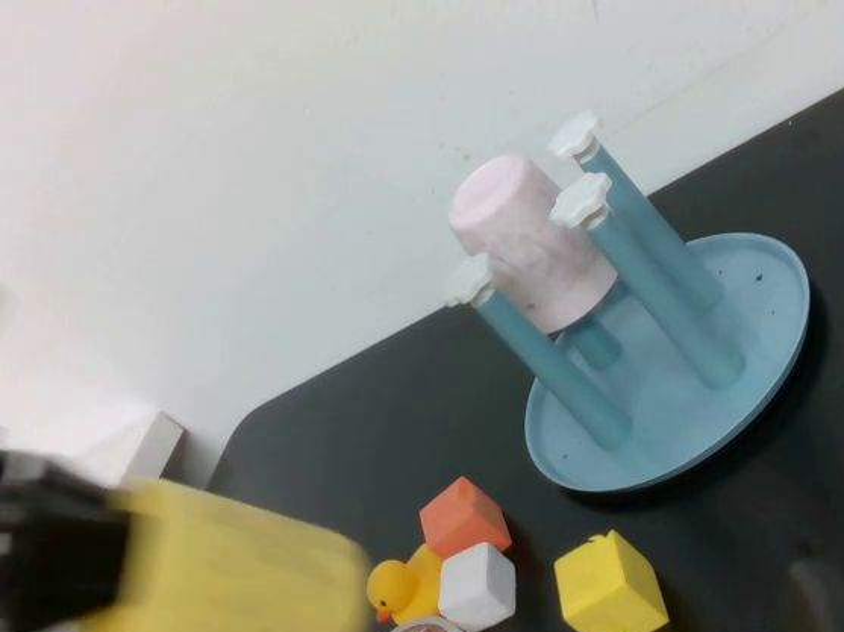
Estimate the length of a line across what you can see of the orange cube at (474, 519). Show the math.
Physical span: about 4.6 cm
Edge pixels: (436, 552), (495, 502)
Span in the image = sqrt((495 - 436)^2 + (552 - 502)^2) = 77 px
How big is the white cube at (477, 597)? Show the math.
Physical span: about 4.5 cm
Edge pixels: (477, 544), (477, 631)
Span in the image = 631 - 544 = 87 px
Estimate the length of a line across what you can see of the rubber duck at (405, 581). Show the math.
Physical span: about 3.4 cm
Edge pixels: (400, 561), (414, 617)
Span in the image = sqrt((414 - 400)^2 + (617 - 561)^2) = 58 px
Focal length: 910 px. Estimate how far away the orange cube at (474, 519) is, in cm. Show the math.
Distance = focal length * physical span / span in the image = 910 * 4.6 / 77 = 54.4 cm
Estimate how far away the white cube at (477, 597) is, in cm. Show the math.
Distance = focal length * physical span / span in the image = 910 * 4.5 / 87 = 47.1 cm
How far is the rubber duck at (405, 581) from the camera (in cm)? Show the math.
Distance = focal length * physical span / span in the image = 910 * 3.4 / 58 = 53.3 cm
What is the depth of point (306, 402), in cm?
85.9
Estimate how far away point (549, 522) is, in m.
0.517
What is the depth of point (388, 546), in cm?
61.4
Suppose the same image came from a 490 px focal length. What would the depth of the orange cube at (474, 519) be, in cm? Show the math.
Distance = focal length * physical span / span in the image = 490 * 4.6 / 77 = 29.3 cm
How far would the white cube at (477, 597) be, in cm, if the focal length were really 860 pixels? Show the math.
Distance = focal length * physical span / span in the image = 860 * 4.5 / 87 = 44.5 cm
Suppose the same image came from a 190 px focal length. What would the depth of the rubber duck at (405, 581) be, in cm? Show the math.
Distance = focal length * physical span / span in the image = 190 * 3.4 / 58 = 11.1 cm
